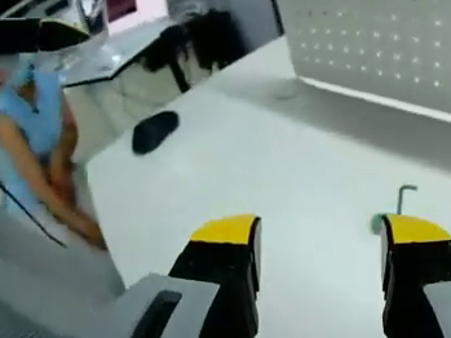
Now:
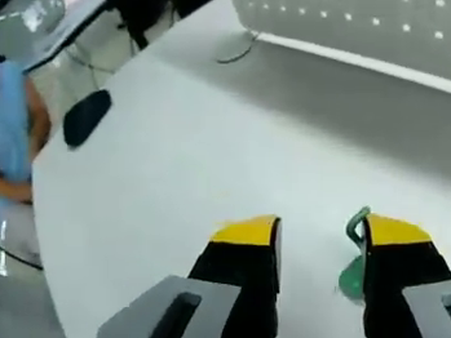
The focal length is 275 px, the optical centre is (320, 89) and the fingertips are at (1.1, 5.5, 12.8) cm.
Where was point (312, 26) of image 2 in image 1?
[351, 76]
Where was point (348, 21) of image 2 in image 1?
[379, 75]
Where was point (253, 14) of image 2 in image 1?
[307, 66]
